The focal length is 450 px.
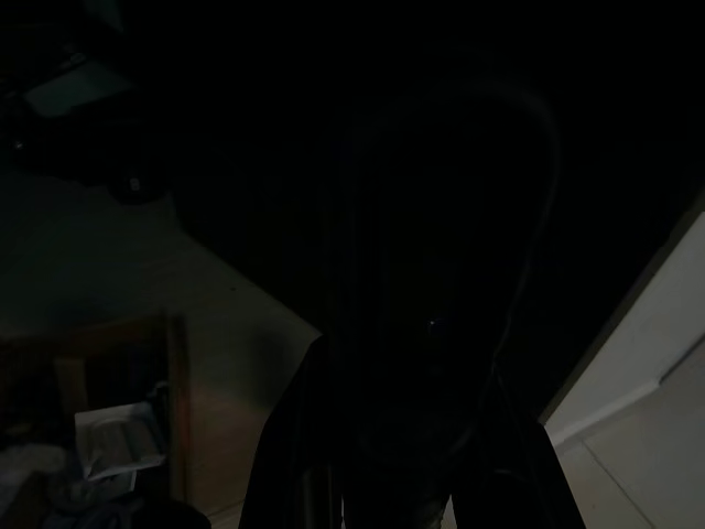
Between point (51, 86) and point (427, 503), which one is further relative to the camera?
point (51, 86)

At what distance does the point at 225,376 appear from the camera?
885 millimetres

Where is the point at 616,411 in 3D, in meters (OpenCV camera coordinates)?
(0.512, 0.287, 0.855)

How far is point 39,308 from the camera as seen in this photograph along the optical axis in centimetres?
97.3

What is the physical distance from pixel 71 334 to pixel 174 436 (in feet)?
0.885

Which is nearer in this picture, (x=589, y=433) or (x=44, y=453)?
(x=44, y=453)

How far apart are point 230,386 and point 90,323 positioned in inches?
13.46

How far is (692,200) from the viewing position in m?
0.372

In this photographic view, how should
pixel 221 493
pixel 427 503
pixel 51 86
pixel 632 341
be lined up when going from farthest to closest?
pixel 51 86
pixel 221 493
pixel 632 341
pixel 427 503

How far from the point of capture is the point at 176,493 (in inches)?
22.53

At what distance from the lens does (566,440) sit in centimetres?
82.2

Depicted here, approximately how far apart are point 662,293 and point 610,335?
0.070 meters

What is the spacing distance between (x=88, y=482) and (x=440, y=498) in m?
0.655

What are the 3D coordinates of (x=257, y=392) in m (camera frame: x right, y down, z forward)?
(-0.176, 0.253, 0.864)

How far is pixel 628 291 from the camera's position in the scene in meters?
0.443

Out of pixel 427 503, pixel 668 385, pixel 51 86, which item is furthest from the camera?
pixel 51 86

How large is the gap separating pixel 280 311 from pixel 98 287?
0.420 m

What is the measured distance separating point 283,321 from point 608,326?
65.2 centimetres

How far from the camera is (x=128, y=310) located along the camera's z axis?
3.200ft

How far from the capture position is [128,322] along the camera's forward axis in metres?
0.759

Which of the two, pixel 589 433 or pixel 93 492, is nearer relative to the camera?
pixel 93 492

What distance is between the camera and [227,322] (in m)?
0.968

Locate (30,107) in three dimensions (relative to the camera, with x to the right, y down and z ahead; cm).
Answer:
(-84.4, -40.8, 119.6)
